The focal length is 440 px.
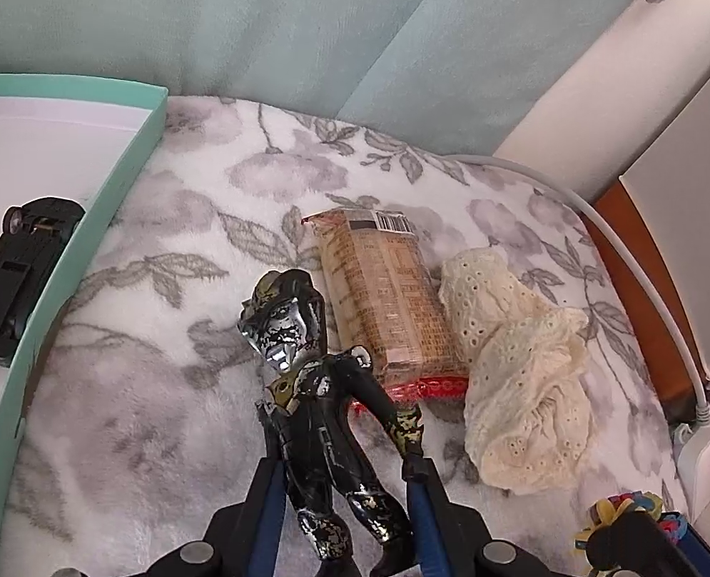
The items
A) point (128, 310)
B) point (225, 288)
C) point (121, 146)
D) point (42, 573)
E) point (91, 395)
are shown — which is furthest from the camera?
point (121, 146)

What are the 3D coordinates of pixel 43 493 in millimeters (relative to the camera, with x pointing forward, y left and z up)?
(106, 104, -63)

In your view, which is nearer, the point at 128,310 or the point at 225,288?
the point at 128,310

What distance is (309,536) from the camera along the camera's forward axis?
0.338ft

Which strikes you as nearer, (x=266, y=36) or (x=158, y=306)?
(x=158, y=306)

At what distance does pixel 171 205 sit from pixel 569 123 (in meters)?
0.31

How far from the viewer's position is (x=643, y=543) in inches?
4.02

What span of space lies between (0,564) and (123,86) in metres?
0.23

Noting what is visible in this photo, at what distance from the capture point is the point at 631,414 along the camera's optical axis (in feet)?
0.76

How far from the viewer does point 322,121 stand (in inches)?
10.99

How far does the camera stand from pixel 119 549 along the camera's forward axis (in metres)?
0.11

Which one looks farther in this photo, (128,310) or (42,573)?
(128,310)

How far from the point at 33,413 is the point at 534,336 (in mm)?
191

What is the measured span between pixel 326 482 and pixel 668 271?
1.009ft

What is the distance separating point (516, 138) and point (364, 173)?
156 mm

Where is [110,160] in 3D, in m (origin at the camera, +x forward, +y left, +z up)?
(0.202, 0.128, 0.073)

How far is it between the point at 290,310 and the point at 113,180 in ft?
0.34

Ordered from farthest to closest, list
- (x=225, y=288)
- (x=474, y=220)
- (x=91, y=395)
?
(x=474, y=220) > (x=225, y=288) > (x=91, y=395)

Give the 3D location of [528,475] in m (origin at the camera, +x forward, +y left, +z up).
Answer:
(0.162, -0.074, -0.076)

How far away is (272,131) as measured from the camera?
260mm

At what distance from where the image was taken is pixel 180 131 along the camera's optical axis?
0.24 metres

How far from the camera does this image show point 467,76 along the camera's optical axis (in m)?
0.26

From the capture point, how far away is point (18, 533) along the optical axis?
0.09 m
